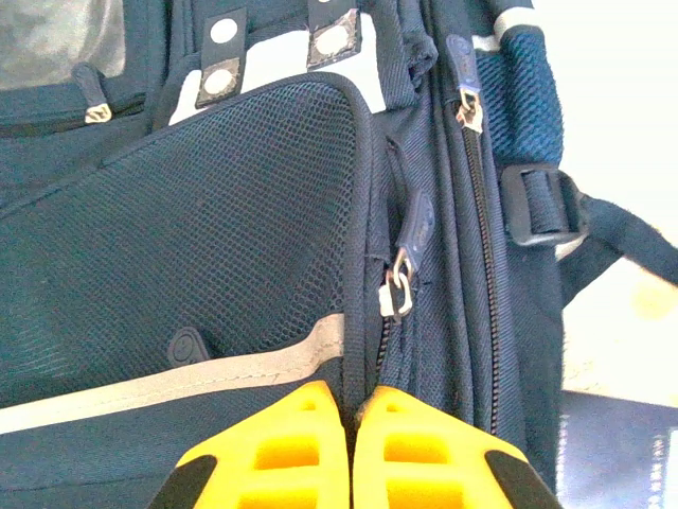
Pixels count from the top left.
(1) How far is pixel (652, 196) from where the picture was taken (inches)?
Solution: Approximately 11.1 inches.
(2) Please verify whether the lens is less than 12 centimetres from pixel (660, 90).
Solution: No.
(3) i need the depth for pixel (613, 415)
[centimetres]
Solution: Approximately 26.0 centimetres.
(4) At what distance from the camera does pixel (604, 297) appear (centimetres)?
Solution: Approximately 27.4 centimetres.
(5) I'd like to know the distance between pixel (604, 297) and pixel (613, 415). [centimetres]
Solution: Approximately 7.5 centimetres.
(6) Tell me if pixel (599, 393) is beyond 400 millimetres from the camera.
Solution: No.
